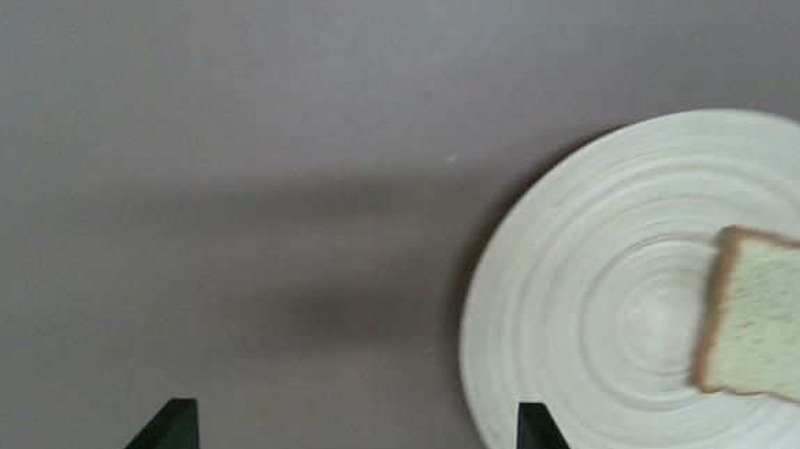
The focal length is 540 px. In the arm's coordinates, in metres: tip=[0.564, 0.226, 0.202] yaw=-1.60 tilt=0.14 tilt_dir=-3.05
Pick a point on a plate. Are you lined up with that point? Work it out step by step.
Plate: at (601, 314)
Spot straight below the gripper: (374, 232)
Gap right in the picture: about 0.155 m
Gap up in the picture: about -0.060 m
Picture right, in the arm's axes = (cos(yaw), sin(yaw)) = (cos(-1.60), sin(-1.60)) = (-0.029, -1.000)
Picture up, in the arm's axes = (-sin(yaw), cos(yaw)) = (1.000, -0.029)
Move = gap right * picture right + gap up * picture up = 0.155 * (-0.029, -1.000) + (-0.060) * (1.000, -0.029) = (-0.064, -0.153) m
Target = tip + move = (0.564, 0.226) + (-0.064, -0.153) = (0.500, 0.073) m
Length of the move = sqrt((-0.064)^2 + (-0.153)^2) = 0.166 m
Lined up (within 0.02 m)? 0.166 >= 0.02, so no
